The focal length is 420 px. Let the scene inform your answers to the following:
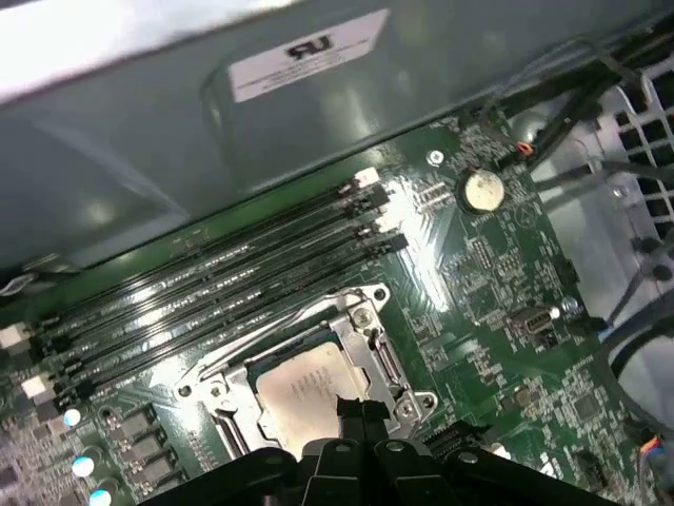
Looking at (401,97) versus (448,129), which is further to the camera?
(448,129)

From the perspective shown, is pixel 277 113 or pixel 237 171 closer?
pixel 277 113

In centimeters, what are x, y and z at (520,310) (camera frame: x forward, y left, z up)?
(20.7, -9.2, -2.6)

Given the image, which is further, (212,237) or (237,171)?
(212,237)

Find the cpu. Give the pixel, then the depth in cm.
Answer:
[353,406], 15.2 cm

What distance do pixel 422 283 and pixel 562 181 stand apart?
0.346 ft

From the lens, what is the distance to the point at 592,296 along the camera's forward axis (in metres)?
0.230

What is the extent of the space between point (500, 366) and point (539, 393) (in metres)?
0.026

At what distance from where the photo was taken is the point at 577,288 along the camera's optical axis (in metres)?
0.213

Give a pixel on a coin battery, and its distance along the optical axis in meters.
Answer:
[483,189], 0.198 meters

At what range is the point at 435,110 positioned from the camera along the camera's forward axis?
0.608 ft

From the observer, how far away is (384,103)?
135 millimetres

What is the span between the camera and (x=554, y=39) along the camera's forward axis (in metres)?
0.153

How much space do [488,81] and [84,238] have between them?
167mm

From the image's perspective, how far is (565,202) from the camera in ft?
0.754

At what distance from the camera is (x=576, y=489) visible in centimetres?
9.4

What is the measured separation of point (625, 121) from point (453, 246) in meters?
0.119

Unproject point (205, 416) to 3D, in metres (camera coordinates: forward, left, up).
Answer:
(0.180, 0.056, -0.068)

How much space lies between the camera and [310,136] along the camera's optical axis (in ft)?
0.439
